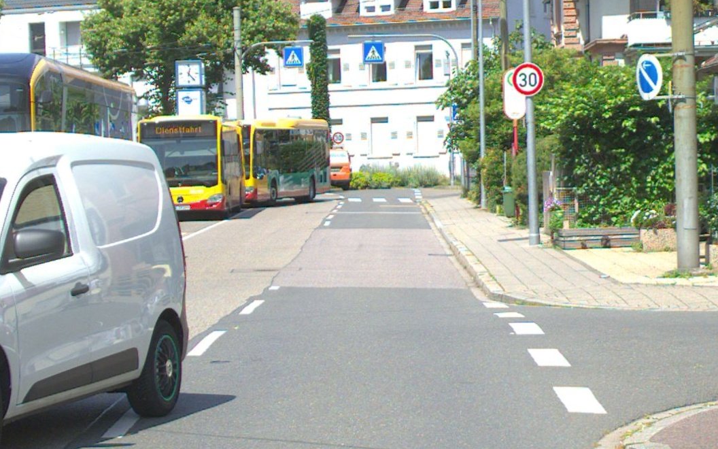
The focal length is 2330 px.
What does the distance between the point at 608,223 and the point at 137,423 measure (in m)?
26.9

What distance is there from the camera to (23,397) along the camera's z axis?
12355 millimetres

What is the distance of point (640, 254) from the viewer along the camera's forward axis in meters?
36.9

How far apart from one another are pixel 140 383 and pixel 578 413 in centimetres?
296

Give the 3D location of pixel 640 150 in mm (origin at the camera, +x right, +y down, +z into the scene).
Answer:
(5011, -1313, 41320)

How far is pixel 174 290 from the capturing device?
48.3ft

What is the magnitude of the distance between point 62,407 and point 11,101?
1854 centimetres

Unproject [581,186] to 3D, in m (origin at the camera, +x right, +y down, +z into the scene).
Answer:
(3.98, -0.68, 41.50)

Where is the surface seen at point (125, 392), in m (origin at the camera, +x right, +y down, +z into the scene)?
(-1.41, 1.00, 14.11)

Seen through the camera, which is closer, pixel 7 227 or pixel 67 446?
pixel 67 446

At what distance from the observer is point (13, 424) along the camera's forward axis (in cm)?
1235

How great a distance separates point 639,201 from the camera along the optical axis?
41458 millimetres

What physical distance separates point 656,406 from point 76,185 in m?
4.40

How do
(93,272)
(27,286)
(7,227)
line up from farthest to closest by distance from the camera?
(7,227), (93,272), (27,286)

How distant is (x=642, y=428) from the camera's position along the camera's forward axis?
580 inches

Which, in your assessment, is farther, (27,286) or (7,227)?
(7,227)

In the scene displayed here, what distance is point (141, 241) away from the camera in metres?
14.2

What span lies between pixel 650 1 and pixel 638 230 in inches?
1328

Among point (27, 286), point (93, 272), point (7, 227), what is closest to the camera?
point (27, 286)

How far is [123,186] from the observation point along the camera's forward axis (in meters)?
14.2

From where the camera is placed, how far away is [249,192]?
67588mm

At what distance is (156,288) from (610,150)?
27849 millimetres
